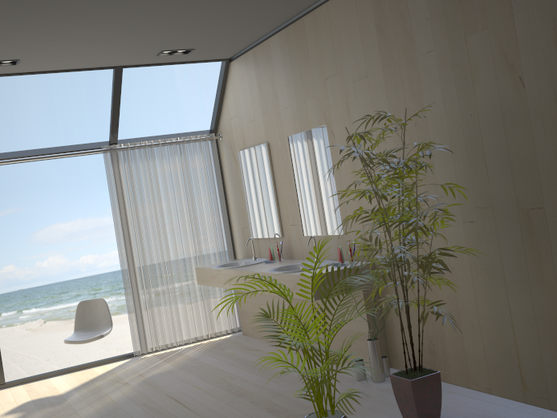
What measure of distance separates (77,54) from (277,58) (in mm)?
1667

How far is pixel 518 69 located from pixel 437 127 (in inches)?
28.6

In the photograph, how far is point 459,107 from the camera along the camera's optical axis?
417 centimetres

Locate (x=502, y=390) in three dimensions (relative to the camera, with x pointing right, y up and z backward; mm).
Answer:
(1298, -1050, -4221)

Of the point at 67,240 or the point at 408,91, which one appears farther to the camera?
the point at 67,240

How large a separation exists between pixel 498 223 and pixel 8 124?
1447 centimetres

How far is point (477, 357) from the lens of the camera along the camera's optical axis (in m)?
4.37

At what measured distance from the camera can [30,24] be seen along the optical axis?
4657 mm

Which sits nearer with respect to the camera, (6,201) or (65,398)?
(65,398)

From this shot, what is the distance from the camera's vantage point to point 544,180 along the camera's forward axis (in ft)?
12.1

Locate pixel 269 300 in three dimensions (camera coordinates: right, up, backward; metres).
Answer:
(-0.09, -0.85, -6.61)

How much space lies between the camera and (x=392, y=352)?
5.18 meters

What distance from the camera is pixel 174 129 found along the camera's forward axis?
1724 centimetres

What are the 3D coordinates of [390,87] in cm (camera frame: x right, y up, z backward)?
(74, 80, -472)

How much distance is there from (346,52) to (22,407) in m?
3.77

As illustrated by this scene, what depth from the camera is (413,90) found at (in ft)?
14.8

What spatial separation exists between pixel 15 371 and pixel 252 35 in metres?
12.7

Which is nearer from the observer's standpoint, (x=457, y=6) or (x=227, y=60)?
(x=457, y=6)

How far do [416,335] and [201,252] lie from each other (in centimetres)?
296

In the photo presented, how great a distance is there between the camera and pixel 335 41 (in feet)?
17.1

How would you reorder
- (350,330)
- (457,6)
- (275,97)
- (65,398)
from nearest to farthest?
(457,6)
(350,330)
(65,398)
(275,97)

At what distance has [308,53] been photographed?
558 cm

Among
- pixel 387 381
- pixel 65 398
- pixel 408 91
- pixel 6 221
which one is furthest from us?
pixel 6 221
